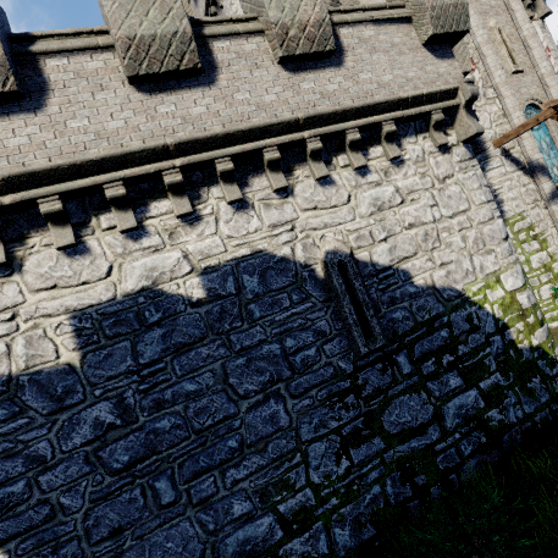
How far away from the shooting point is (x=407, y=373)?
27.5ft

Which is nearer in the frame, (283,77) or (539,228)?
(283,77)

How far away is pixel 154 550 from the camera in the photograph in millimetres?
7017

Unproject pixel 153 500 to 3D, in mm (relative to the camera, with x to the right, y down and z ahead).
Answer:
(-2005, 3573, 7092)

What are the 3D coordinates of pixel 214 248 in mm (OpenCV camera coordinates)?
(-1230, -625, 7784)

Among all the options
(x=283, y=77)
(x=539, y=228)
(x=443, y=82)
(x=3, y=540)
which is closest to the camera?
(x=3, y=540)

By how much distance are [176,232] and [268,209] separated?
6.10ft

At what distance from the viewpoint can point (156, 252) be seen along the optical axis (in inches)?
297

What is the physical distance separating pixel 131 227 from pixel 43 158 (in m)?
1.75

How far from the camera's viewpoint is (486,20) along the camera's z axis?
1570cm

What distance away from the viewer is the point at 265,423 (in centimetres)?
762

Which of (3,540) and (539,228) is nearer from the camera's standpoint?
(3,540)

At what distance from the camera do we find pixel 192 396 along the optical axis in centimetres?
740

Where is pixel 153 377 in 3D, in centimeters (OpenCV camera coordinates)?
(-214, 167, 729)

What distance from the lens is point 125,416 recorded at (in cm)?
713

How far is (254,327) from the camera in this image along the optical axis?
7775 mm

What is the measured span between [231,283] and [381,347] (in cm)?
339

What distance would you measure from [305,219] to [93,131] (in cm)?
423

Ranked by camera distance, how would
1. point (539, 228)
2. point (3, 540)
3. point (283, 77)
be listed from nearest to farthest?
point (3, 540) → point (283, 77) → point (539, 228)

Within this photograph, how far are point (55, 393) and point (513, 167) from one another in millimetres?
16842

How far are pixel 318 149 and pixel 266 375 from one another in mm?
4750

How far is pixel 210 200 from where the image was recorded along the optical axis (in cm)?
787
